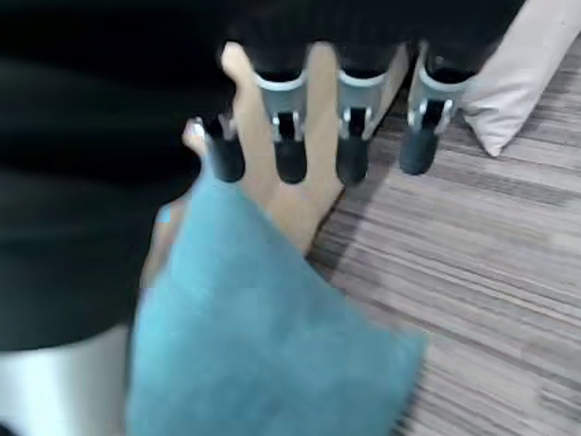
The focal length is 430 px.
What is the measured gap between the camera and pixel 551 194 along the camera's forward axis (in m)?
0.718

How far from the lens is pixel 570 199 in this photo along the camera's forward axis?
69.9 cm

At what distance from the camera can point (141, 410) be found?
1.098 ft

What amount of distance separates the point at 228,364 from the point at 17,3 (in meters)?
0.370

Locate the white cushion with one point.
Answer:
(537, 45)

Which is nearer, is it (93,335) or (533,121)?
(93,335)

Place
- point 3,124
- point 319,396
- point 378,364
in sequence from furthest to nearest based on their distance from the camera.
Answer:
point 378,364 → point 319,396 → point 3,124

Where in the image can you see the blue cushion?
(262, 401)

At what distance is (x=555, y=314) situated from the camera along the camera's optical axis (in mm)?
610

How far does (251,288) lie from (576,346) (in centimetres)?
48.4

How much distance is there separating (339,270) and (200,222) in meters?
0.452

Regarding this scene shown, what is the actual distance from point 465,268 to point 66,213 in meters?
0.735

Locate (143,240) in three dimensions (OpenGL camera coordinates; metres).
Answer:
(-0.021, -0.003, -0.065)

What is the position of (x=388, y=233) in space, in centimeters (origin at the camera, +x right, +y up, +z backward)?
(18.8, -3.0, -81.3)

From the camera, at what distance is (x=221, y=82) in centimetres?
6.6

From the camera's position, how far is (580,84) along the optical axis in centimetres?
81.9

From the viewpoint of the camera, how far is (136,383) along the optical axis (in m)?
0.337

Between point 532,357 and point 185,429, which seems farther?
point 532,357

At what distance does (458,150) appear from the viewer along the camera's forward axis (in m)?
0.856
